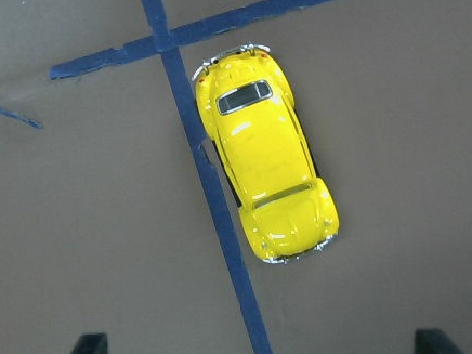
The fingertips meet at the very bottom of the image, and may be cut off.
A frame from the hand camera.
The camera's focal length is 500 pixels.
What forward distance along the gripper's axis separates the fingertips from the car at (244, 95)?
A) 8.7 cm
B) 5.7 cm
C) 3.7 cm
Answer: A) 8.7 cm
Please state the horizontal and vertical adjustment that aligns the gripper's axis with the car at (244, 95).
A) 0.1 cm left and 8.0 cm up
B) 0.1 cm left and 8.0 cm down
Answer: A) 0.1 cm left and 8.0 cm up
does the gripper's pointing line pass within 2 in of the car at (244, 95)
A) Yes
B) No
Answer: B) No
